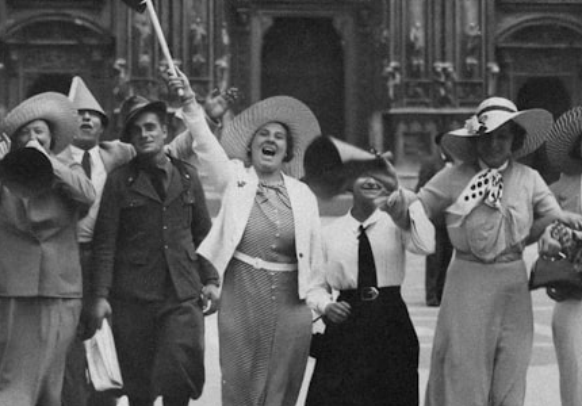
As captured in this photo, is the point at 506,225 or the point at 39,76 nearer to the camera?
the point at 506,225

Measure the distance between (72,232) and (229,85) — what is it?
2796 cm

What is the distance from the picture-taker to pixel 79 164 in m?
9.40

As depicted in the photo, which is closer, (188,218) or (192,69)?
(188,218)

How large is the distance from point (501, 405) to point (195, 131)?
7.32 feet

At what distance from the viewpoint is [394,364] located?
318 inches

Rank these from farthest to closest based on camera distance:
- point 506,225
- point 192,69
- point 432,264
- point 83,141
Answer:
point 192,69 > point 432,264 > point 83,141 > point 506,225

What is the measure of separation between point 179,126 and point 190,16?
4.30 m

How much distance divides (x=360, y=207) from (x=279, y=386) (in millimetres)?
1079

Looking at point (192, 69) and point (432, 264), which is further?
point (192, 69)

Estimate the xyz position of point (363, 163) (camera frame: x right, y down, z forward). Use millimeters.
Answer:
(350, -194, 8267)

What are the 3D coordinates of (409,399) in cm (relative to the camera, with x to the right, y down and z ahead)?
(55, 92, 806)

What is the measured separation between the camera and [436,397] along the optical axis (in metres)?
8.12

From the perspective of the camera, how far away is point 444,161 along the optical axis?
27.2 metres

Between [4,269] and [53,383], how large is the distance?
2.10ft

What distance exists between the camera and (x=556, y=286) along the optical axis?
27.1 feet

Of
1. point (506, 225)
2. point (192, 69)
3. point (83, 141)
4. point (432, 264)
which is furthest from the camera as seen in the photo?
point (192, 69)

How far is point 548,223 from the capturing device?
8161 mm

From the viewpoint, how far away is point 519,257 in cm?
817

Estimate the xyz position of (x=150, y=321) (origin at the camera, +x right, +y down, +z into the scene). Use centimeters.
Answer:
(-74, 63, 901)

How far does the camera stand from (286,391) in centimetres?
862

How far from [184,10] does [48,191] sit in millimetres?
27682

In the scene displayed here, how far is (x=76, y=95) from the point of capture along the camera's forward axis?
9960mm
